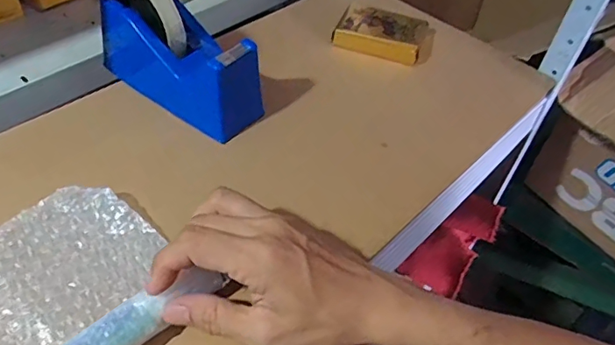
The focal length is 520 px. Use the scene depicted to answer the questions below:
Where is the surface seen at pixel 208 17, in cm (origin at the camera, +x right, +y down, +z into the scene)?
(-15.5, -24.4, 81.1)

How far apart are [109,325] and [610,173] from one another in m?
0.61

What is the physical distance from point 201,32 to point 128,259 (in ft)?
0.70

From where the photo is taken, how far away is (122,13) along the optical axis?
44.3cm

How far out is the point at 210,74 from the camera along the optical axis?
0.41 metres

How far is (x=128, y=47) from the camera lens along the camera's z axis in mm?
457

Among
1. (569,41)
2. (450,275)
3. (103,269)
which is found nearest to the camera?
(103,269)

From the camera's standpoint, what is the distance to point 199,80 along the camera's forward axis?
1.393 ft

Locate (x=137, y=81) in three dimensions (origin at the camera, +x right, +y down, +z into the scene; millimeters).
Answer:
(-155, -83, 472)

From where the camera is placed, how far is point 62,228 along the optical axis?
37.3 cm

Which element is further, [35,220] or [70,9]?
[70,9]

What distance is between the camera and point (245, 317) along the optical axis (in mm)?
304

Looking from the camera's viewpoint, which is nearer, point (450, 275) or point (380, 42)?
point (380, 42)

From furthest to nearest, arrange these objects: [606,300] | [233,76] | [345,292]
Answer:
[606,300] > [233,76] > [345,292]

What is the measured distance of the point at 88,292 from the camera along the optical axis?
0.34 metres

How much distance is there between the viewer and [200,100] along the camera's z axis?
1.426 ft

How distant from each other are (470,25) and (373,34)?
550mm

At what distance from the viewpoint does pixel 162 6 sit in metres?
0.43

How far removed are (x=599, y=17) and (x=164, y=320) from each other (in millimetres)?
459

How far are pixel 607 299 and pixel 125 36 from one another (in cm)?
75.1

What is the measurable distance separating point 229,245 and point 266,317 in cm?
4.9

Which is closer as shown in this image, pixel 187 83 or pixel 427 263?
pixel 187 83

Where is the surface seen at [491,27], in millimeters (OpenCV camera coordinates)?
(359, -283, 1005)
